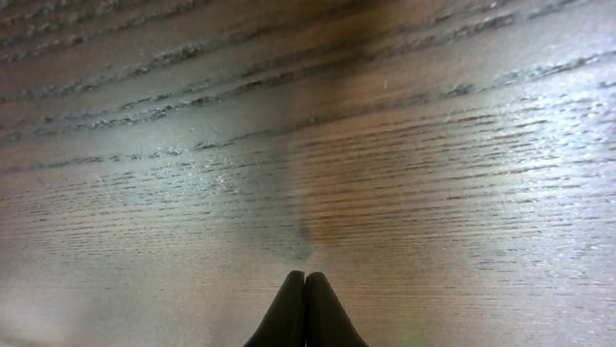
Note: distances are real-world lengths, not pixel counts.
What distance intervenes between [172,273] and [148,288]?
2.8 centimetres

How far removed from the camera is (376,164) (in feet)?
0.224

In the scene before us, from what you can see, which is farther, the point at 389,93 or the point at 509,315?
the point at 509,315

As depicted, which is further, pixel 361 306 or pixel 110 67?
pixel 361 306

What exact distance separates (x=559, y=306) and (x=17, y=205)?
0.599 feet

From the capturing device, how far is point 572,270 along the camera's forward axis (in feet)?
0.271

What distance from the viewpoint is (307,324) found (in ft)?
0.230

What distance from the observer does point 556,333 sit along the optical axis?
10.8 centimetres

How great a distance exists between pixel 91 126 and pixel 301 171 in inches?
2.04

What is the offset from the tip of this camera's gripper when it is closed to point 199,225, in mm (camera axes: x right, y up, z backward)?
(-33, 19, -2)

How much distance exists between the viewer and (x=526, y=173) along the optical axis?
2.50 inches

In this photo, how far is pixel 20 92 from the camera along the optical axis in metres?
0.071

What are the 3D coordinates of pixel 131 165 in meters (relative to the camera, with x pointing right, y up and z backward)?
(-0.046, 0.002, -0.083)

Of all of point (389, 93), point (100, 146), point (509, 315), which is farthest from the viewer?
point (509, 315)

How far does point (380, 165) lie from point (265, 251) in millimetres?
52

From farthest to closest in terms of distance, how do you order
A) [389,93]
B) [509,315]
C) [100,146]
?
[509,315]
[100,146]
[389,93]

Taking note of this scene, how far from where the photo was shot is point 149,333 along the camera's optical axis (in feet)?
0.648

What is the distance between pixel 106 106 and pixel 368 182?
0.062 m

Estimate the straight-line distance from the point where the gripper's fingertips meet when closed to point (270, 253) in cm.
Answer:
1.6

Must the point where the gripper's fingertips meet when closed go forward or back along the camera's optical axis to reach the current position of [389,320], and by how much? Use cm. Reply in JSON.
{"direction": "forward", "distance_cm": 2.8}

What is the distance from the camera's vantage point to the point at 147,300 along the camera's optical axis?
0.505ft

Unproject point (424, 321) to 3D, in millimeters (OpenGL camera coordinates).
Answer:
(46, -57, -119)

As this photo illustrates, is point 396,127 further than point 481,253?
No

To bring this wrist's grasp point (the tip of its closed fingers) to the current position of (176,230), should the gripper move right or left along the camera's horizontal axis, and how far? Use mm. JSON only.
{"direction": "left", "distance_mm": 42}

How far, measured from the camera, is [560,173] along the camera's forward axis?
0.062m

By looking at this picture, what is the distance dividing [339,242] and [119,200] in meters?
0.068

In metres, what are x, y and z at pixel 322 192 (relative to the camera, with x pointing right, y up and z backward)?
(0.004, -0.005, -0.077)
